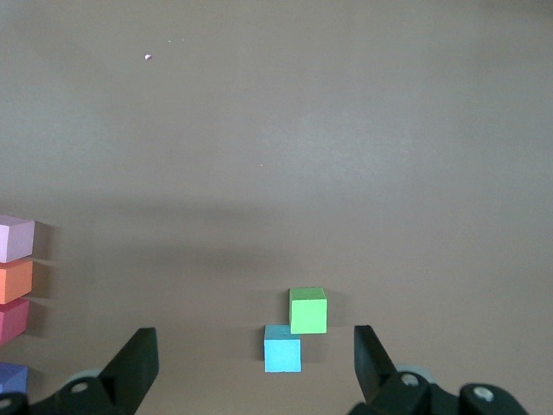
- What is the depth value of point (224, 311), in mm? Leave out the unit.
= 616
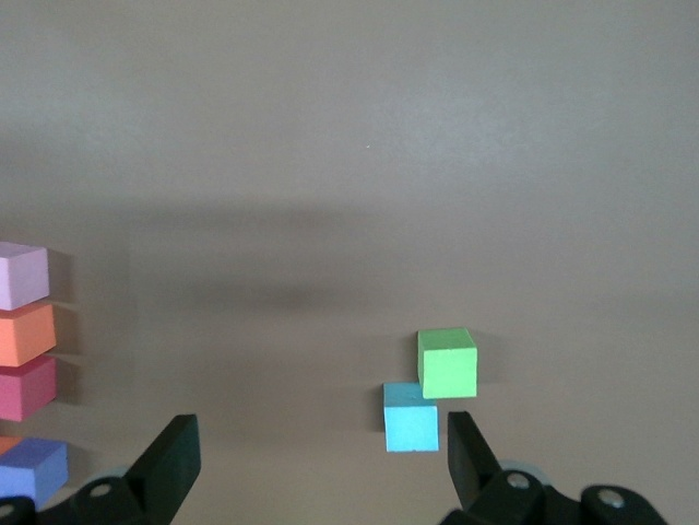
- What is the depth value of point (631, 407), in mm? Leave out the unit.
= 529
